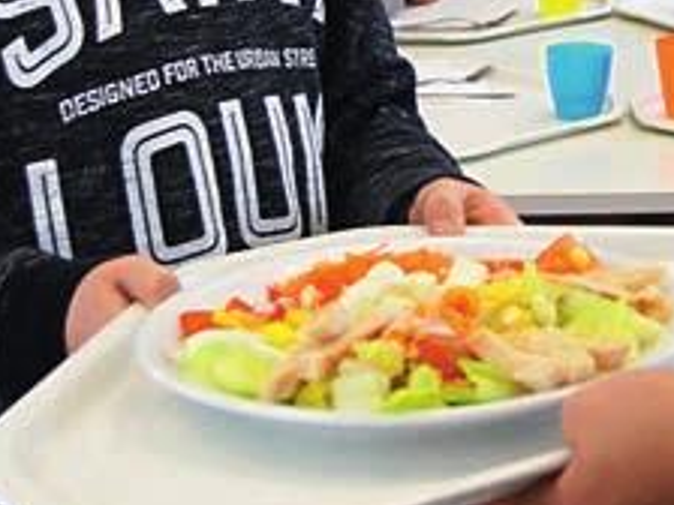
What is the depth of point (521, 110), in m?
2.270
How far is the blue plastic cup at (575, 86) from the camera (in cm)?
226.4
